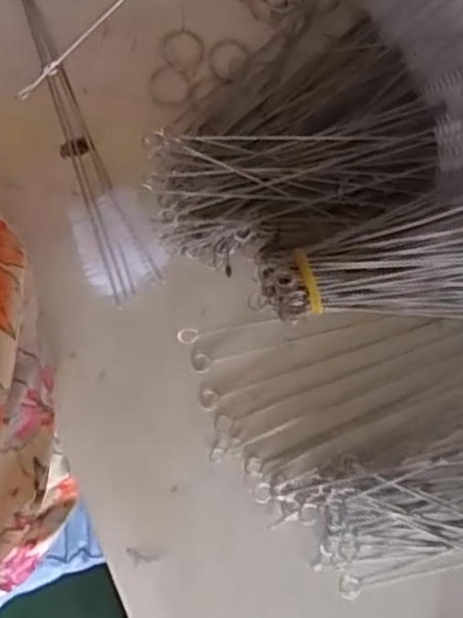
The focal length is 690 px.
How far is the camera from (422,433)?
1.299 feet

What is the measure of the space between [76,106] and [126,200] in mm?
69

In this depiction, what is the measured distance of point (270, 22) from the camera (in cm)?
38.8

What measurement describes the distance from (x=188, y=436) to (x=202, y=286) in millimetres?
78

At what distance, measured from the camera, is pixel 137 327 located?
38.7 centimetres

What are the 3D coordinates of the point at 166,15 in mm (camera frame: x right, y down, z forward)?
(-39, -172, 382)

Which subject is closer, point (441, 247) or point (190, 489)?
point (441, 247)

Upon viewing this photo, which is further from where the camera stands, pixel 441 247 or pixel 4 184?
pixel 4 184

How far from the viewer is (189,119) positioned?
0.387m

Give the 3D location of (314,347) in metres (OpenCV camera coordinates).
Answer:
(0.045, 0.018, 0.391)

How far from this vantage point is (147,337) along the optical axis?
0.388 m

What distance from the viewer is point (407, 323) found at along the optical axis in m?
0.388

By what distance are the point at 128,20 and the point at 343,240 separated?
18.3 cm

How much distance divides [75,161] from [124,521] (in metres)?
0.190

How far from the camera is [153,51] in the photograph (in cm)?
38.5

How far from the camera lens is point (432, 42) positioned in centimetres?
34.7

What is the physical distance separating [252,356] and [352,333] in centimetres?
5.6

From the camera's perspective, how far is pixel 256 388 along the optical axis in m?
0.393

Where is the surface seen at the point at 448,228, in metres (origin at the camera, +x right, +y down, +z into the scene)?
(0.101, -0.039, 0.322)

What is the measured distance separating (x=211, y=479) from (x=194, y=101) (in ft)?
0.674
